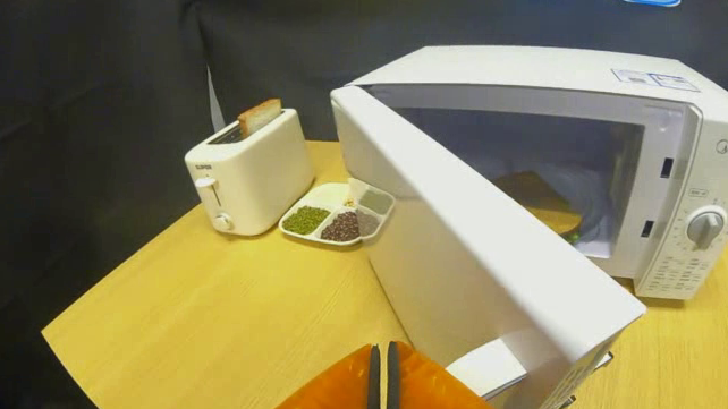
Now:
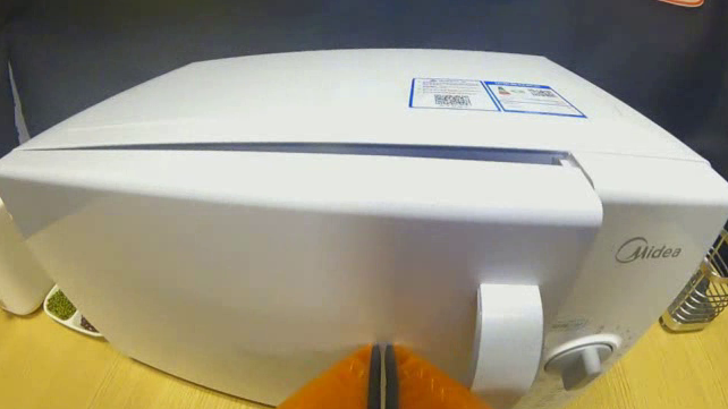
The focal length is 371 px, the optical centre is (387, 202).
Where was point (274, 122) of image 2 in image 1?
[568, 82]
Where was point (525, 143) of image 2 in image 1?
[675, 98]
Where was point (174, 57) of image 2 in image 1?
[383, 43]
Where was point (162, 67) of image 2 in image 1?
[372, 51]
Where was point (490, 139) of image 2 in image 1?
[662, 96]
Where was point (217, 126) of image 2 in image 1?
[538, 81]
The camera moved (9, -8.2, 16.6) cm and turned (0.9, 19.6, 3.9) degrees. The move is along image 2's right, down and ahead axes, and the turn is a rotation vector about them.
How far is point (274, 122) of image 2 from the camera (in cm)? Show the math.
Match in image 1: (568, 82)
Lens distortion: too large to triangulate
Depth ≈ 14.1 cm
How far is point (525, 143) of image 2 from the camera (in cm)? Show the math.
Match in image 1: (675, 98)
Lens distortion: too large to triangulate
Depth ≈ 12.0 cm
